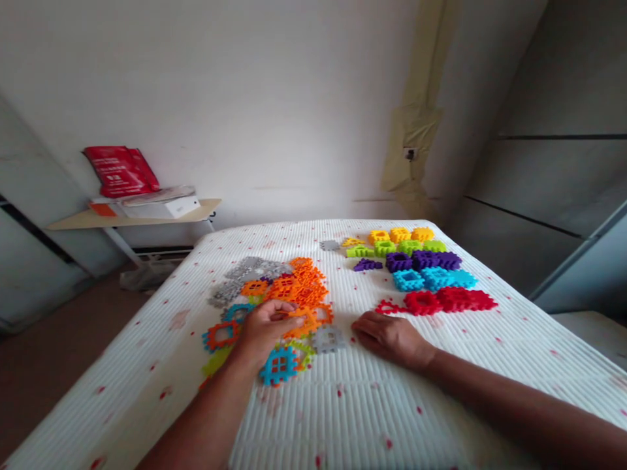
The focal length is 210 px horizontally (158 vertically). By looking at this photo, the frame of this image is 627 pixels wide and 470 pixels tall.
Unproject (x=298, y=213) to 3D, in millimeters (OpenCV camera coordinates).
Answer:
(-106, -213, 1526)

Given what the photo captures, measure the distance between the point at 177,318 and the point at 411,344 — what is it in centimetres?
43.3

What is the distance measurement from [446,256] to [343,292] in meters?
0.287

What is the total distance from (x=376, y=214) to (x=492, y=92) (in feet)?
3.082

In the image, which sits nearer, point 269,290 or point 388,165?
point 269,290

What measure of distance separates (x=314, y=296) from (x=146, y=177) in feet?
4.567

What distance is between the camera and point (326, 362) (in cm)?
32.7

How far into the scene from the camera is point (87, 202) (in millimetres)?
1262

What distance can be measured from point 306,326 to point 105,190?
1521 mm

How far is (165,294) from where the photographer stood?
0.500 metres

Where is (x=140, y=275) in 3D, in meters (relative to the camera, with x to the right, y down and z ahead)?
(-1.060, 0.327, 1.324)

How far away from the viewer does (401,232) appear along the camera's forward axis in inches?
24.60

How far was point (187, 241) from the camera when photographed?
1.733 meters

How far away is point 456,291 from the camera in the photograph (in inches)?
15.25

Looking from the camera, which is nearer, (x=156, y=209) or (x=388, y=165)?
(x=156, y=209)

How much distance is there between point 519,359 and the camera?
1.005 ft

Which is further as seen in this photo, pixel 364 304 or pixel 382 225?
pixel 382 225

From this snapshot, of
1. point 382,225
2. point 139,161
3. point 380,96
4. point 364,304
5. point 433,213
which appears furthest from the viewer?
point 433,213

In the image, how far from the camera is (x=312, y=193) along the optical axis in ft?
4.739

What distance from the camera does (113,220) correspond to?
1.270 meters

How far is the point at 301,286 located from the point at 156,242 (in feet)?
5.659

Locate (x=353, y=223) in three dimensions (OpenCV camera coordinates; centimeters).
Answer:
(15.6, -6.1, 78.2)

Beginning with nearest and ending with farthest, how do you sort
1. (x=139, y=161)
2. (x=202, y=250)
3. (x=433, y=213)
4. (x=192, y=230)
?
(x=202, y=250) → (x=139, y=161) → (x=433, y=213) → (x=192, y=230)
